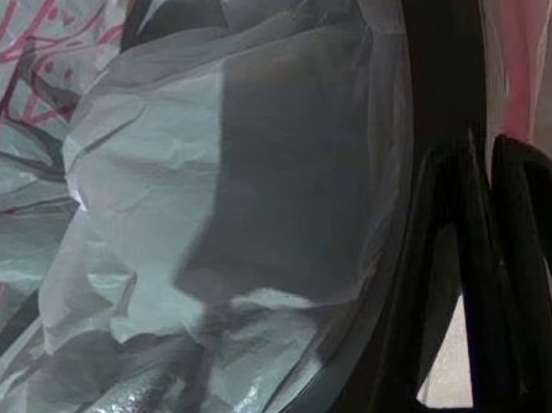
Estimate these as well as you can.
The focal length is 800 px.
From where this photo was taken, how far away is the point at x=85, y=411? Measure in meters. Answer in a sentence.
The depth of the point at x=85, y=411 is 0.185 m.
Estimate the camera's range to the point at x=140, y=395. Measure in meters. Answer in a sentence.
The estimated depth of the point at x=140, y=395 from the camera is 0.179 m.
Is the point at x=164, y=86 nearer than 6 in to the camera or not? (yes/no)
no
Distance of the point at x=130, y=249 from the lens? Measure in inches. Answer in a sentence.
The point at x=130, y=249 appears at a camera distance of 7.2 in.
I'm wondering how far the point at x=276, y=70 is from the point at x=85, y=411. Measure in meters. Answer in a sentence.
The real-world distance between the point at x=85, y=411 and the point at x=276, y=70 is approximately 0.086 m.
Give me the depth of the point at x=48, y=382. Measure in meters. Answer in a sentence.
The estimated depth of the point at x=48, y=382 from the camera is 0.194 m.
